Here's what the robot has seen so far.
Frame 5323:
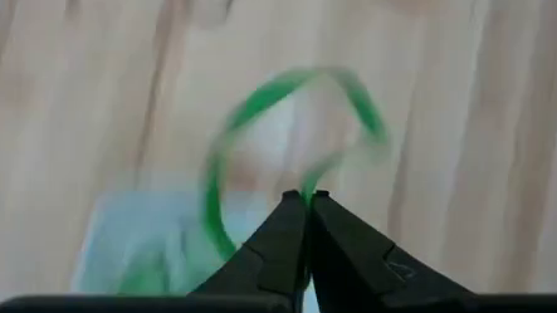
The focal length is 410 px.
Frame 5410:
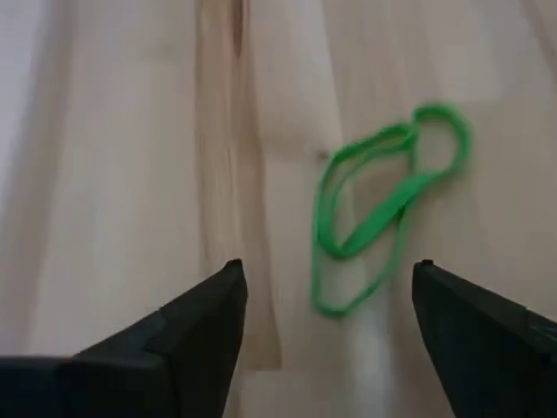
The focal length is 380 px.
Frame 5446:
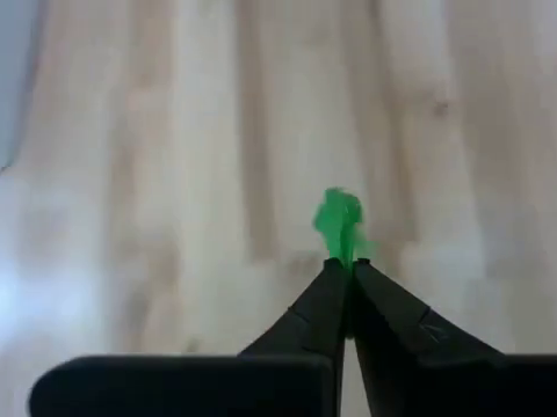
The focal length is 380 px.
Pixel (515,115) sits 0.184 m from the camera.
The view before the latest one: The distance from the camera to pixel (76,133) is 0.162 m.
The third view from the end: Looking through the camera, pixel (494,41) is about 0.321 m away.
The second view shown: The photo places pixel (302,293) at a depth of 0.128 m.
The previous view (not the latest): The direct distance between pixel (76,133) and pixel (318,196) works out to 0.106 m.
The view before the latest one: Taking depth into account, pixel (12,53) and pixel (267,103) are 0.127 m apart.
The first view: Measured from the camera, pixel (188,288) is 0.288 m away.
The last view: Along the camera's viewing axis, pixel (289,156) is 0.222 m out.
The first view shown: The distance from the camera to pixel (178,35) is 0.289 m.
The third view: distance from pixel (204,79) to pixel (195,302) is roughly 0.142 m
